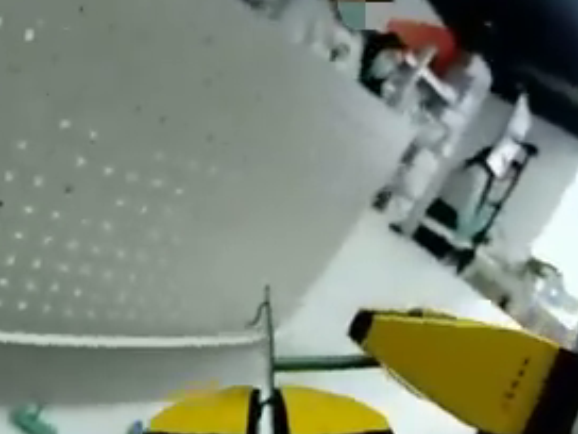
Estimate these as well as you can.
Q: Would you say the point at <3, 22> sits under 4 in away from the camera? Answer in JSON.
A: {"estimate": false}
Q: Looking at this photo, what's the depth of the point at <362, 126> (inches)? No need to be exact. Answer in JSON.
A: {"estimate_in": 20}
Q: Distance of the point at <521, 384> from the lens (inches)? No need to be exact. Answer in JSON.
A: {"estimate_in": 4}
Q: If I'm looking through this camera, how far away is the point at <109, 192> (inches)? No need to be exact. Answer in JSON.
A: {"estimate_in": 14}
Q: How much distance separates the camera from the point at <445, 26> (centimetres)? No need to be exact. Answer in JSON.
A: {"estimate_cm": 430}
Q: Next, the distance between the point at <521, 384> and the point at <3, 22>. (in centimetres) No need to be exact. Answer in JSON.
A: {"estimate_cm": 32}
